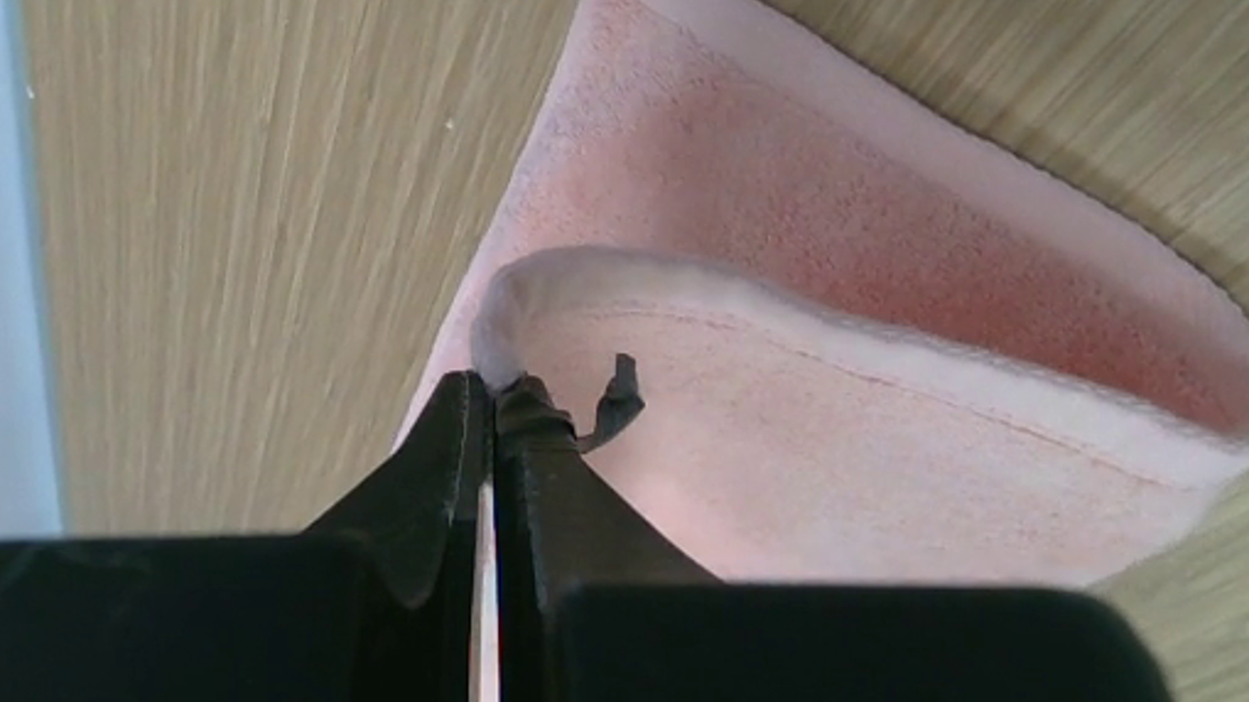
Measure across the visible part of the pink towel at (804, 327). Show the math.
Physical size ≈ 17.8 cm
Endpoints: (521, 159), (1169, 543)
Apparent size = √((1169 - 521)² + (543 - 159)²) = 753 px
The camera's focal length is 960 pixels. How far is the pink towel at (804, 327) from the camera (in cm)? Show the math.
Depth = focal length · physical size / apparent size = 960 · 17.8 / 753 = 22.7 cm
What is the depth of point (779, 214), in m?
0.225
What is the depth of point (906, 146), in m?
0.201
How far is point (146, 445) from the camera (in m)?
0.572
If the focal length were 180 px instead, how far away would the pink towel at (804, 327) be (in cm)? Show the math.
Depth = focal length · physical size / apparent size = 180 · 17.8 / 753 = 4.3 cm
